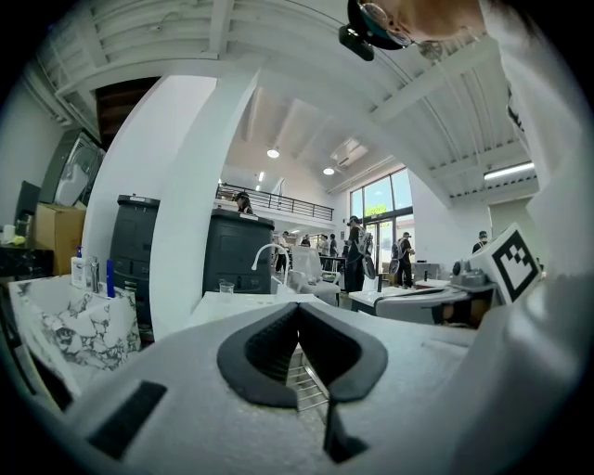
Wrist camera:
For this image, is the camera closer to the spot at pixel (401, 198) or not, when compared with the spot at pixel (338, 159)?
yes
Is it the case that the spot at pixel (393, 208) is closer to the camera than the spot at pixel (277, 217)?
yes
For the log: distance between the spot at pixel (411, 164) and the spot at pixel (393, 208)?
3.56 m
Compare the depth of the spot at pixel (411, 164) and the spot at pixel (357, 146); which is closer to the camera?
the spot at pixel (411, 164)
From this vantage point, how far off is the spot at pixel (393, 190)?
4.84 m
